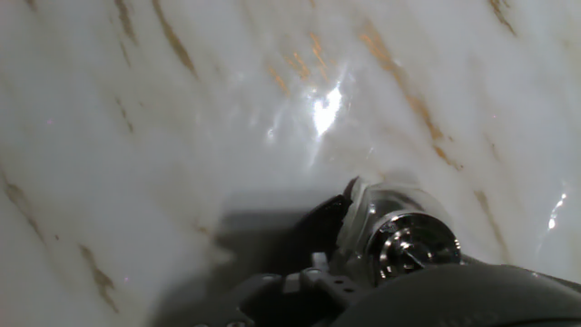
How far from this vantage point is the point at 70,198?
0.994ft

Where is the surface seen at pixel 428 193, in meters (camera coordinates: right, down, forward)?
(0.098, 0.021, 0.306)

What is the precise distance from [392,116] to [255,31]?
12.1 centimetres

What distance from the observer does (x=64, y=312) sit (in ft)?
0.996

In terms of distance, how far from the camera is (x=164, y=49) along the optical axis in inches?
12.00

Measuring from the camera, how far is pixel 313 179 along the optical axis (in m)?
0.309

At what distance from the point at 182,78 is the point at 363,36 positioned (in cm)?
13.8

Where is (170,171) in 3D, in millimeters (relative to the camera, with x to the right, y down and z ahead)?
(-94, 4, 306)

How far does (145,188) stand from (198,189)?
0.039 meters

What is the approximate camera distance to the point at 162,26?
0.999 ft

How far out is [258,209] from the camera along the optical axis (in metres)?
0.308

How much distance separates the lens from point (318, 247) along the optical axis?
11.33 inches

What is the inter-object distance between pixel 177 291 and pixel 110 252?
0.057 m

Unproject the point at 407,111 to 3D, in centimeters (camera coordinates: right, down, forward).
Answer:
(8.4, -4.1, 31.0)

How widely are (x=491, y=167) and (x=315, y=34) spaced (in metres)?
0.167

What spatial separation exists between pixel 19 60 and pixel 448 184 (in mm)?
331

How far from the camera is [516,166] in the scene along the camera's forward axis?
12.31 inches

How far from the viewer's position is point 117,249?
1.000ft
